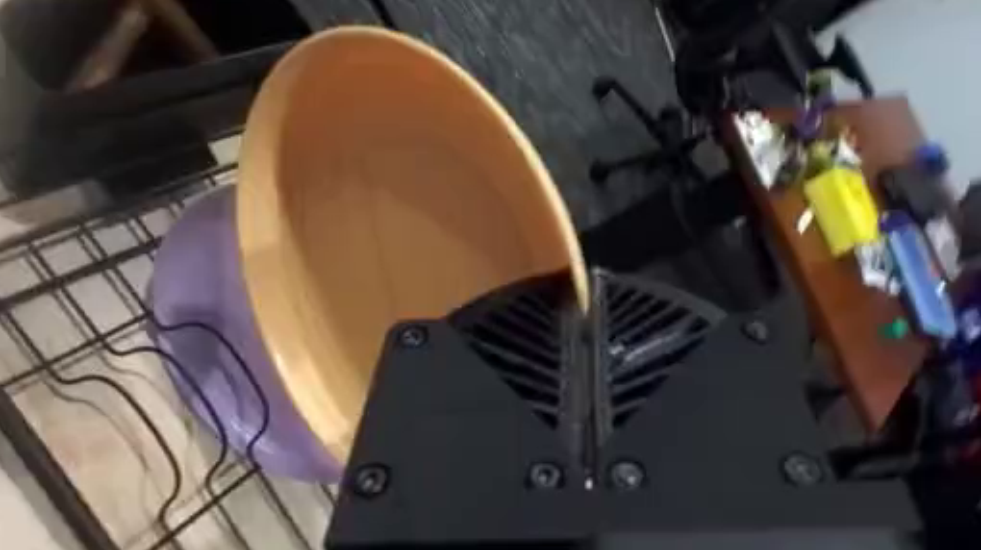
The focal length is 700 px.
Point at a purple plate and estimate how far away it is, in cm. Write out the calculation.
Pixel: (214, 364)
Opposite edges: (176, 221), (276, 475)
Size in the image = sqrt((276 - 176)^2 + (475 - 221)^2) = 273 px
Actual size ≈ 15.4 cm
Distance = focal length * actual size / size in the image = 700 * 15.4 / 273 = 39.5 cm
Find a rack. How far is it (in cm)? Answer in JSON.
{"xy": [31, 381], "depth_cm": 36.4}
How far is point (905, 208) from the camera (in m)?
2.03
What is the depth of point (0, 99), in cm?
31.9
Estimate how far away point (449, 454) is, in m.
0.12
